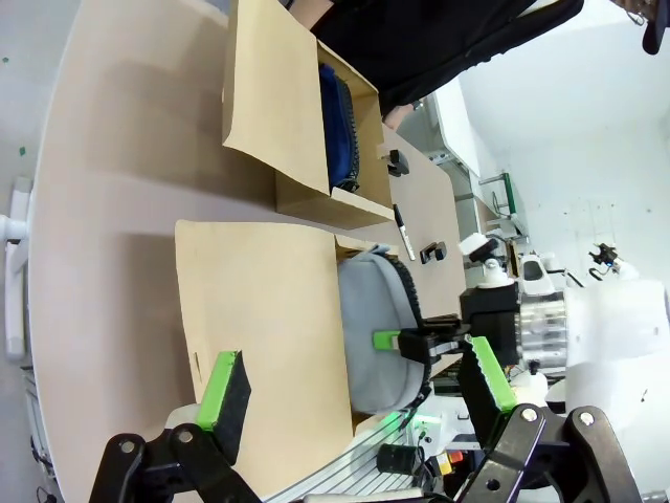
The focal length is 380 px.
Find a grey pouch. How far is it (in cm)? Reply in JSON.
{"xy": [375, 299], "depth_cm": 45.5}
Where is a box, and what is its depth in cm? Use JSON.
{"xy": [273, 121], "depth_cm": 36.2}
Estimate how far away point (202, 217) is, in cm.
39.3
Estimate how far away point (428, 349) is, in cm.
38.9
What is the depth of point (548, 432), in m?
0.083
